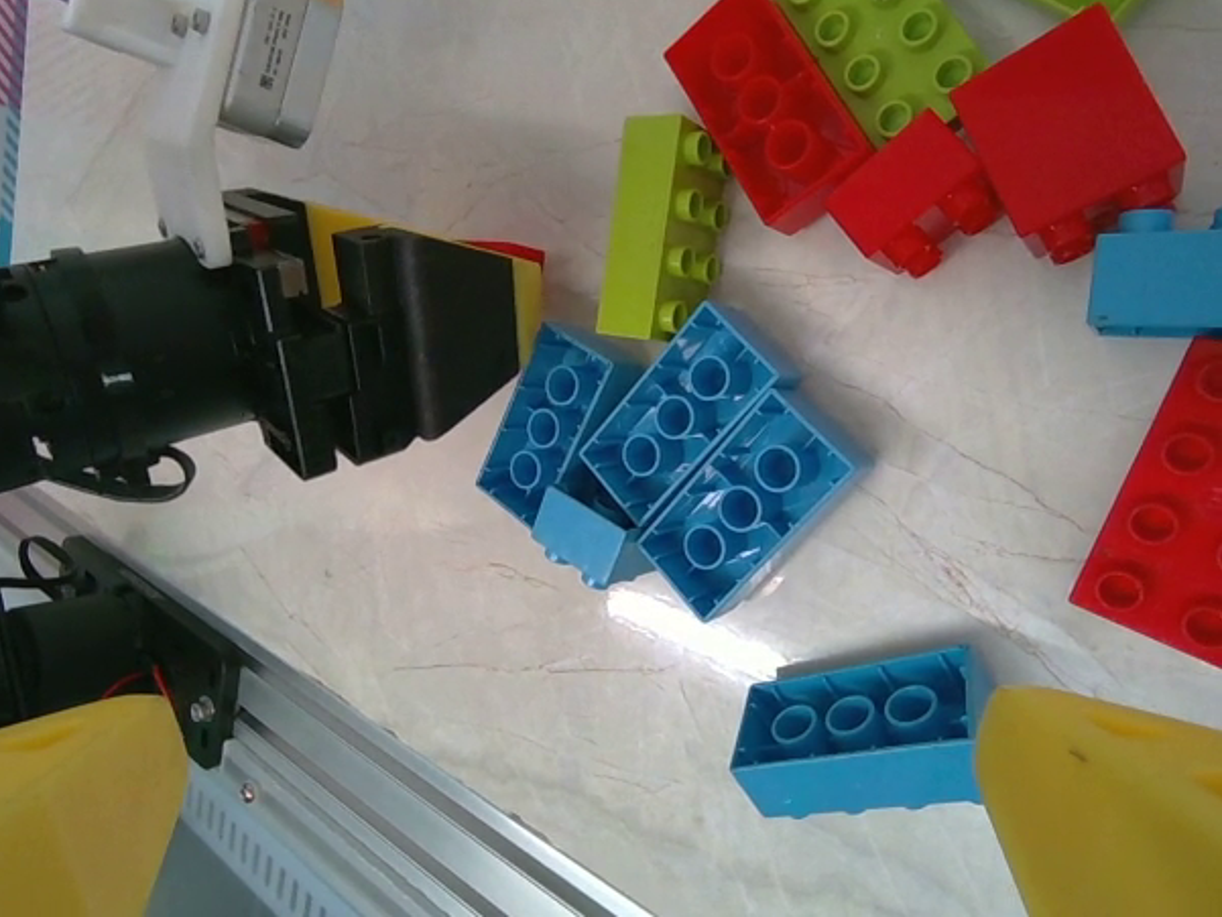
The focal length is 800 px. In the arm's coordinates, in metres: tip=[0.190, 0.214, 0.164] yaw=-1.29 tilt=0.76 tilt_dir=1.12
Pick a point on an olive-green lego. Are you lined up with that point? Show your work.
Olive-green lego: pixel (669, 210)
Going straight down, the gripper lands at: (900, 566)
Gap right in the image: about -0.052 m
Gap up in the image: about 0.100 m
Image right, in the arm's axes = (cos(yaw), sin(yaw)) = (cos(-1.29), sin(-1.29)) = (0.277, -0.961)
Image up, in the arm's axes = (-sin(yaw), cos(yaw)) = (0.961, 0.277)
Move = gap right * image right + gap up * image up = -0.052 * (0.277, -0.961) + 0.100 * (0.961, 0.277) = (0.082, 0.078) m
Target = tip + move = (0.190, 0.214) + (0.082, 0.078) = (0.272, 0.292) m
Distance to move = sqrt(0.082^2 + 0.078^2) = 0.113 m
Lined up (within 0.02 m)? 0.113 >= 0.02, so no
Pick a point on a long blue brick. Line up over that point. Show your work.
Long blue brick: pixel (783, 468)
Going straight down, the gripper lands at: (900, 566)
Gap right in the image: about -0.026 m
Gap up in the image: about 0.027 m
Image right, in the arm's axes = (cos(yaw), sin(yaw)) = (cos(-1.29), sin(-1.29)) = (0.277, -0.961)
Image up, in the arm's axes = (-sin(yaw), cos(yaw)) = (0.961, 0.277)
Move = gap right * image right + gap up * image up = -0.026 * (0.277, -0.961) + 0.027 * (0.961, 0.277) = (0.019, 0.032) m
Target = tip + move = (0.190, 0.214) + (0.019, 0.032) = (0.209, 0.246) m
Distance to move = sqrt(0.019^2 + 0.032^2) = 0.037 m
Already lined up (within 0.02 m)? 0.037 >= 0.02, so no
